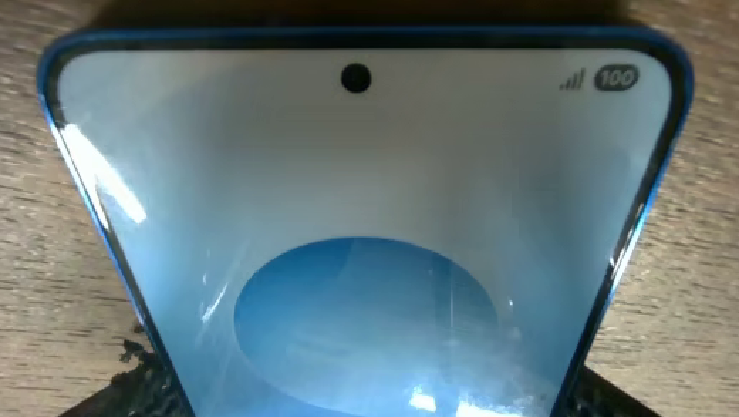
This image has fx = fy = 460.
Input: What's the range from the camera to pixel 130,379? (in cm) Answer in JSON.
Output: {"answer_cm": 8.1}
Input: In this picture, how far from the camera is pixel 657,201? (in cm) Answer in JSON.
Output: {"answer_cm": 7.7}
Input: Give me the depth of pixel 574,202. (in cm) Answer in JSON.
Output: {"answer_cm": 6.3}
Input: Please report the distance between the lens and pixel 240,338. (in cm) Answer in JSON.
Output: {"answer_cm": 7.9}
